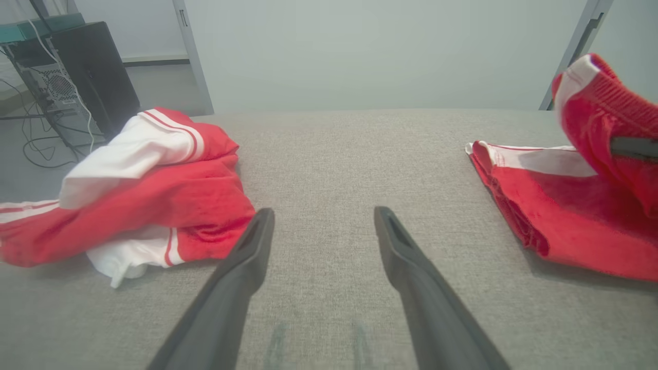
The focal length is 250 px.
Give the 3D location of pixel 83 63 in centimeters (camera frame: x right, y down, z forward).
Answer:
(-90.2, -48.8, 86.2)

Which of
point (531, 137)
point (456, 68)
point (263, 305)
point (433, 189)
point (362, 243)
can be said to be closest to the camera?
point (263, 305)

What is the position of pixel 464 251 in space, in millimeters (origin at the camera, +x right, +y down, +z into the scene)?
(100, 40, 186)

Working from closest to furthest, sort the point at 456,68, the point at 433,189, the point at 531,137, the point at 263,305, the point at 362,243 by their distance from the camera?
the point at 263,305
the point at 362,243
the point at 433,189
the point at 531,137
the point at 456,68

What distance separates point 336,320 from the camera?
15.5 cm

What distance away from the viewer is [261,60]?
0.632 metres

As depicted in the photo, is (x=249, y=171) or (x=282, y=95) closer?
(x=249, y=171)

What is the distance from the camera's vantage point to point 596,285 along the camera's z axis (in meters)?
0.163

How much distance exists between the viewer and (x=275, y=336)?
0.492 feet

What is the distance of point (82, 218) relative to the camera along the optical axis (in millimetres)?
159

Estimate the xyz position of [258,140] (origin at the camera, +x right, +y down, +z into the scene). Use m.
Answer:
(-0.091, -0.073, 0.322)

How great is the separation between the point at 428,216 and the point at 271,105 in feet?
2.029

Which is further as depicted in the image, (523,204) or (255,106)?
(255,106)

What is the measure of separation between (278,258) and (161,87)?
2026mm

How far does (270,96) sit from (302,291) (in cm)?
64.2

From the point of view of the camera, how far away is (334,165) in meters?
0.268

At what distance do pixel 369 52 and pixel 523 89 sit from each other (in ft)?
1.399

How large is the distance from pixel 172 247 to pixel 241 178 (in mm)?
101

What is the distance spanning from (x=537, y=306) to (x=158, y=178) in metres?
0.265

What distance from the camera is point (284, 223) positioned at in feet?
0.683

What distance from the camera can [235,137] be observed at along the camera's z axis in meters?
0.329

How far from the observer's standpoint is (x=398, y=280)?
3.14 inches
